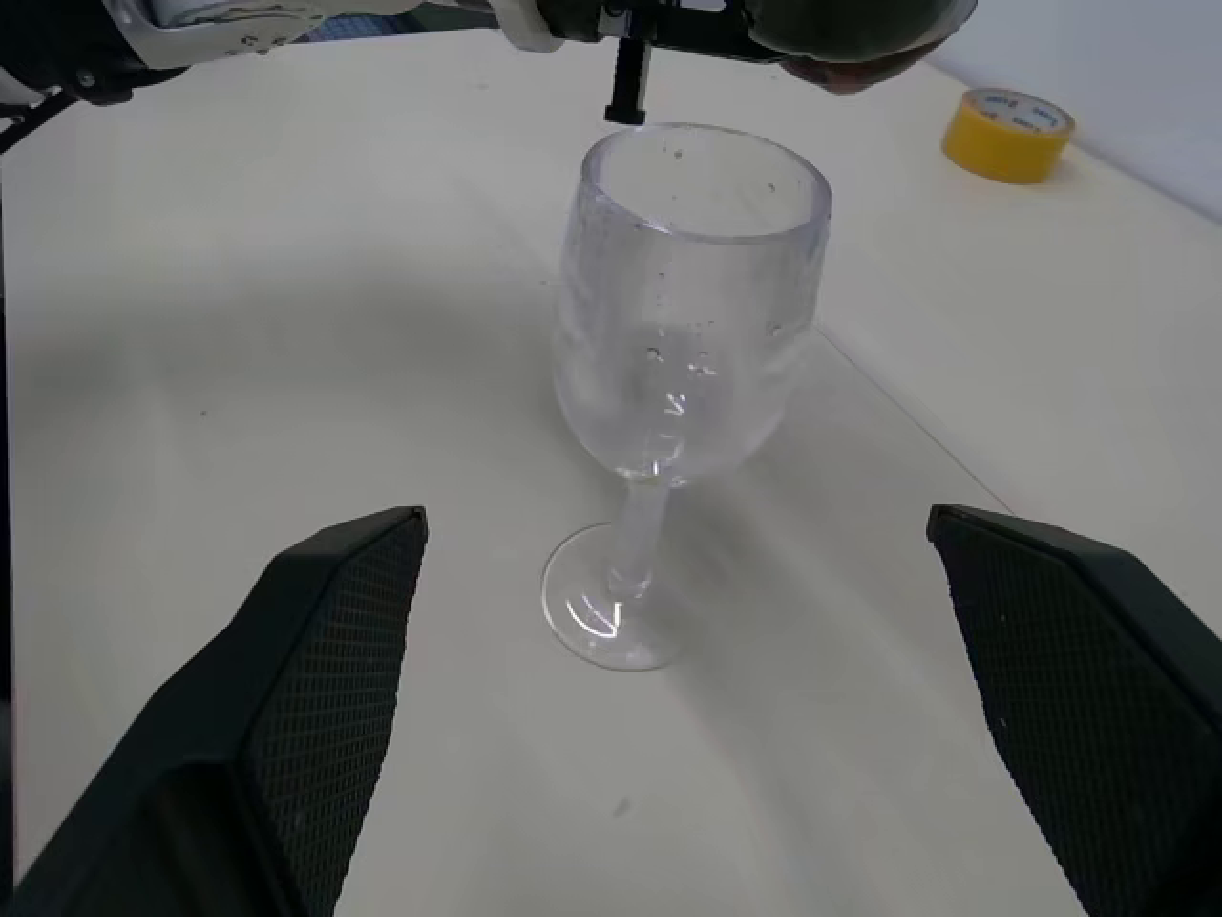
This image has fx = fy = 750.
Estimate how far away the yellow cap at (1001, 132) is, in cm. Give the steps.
True span: about 8.0 cm
Edge pixels: (957, 112), (1056, 158)
Span in the image = sqrt((1056 - 957)^2 + (158 - 112)^2) = 109 px
Distance from the camera = focal length * true span / span in the image = 750 * 8.0 / 109 = 55.0 cm
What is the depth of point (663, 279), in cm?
17.2
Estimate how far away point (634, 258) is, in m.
0.173
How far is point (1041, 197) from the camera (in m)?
0.564
